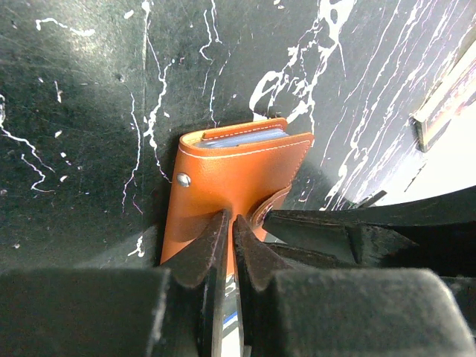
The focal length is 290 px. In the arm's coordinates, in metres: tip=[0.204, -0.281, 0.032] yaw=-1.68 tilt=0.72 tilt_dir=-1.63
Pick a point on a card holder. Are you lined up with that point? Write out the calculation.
Card holder: pixel (245, 178)
Spot straight below the gripper: (208, 197)
Error right in the picture ~ 0.011 m
Error up in the picture ~ 0.021 m
Picture right, in the arm's axes = (cos(yaw), sin(yaw)) = (cos(-1.68), sin(-1.68)) = (-0.109, -0.994)
Picture up, in the arm's axes = (-sin(yaw), cos(yaw)) = (0.994, -0.109)
Move = error right * picture right + error up * picture up = 0.011 * (-0.109, -0.994) + 0.021 * (0.994, -0.109) = (0.020, -0.013) m
Goal = tip + move = (0.204, -0.281) + (0.020, -0.013) = (0.224, -0.294) m
Distance to move = sqrt(0.020**2 + (-0.013)**2) = 0.024 m
Lined up (within 0.02 m)? 0.024 >= 0.02, so no
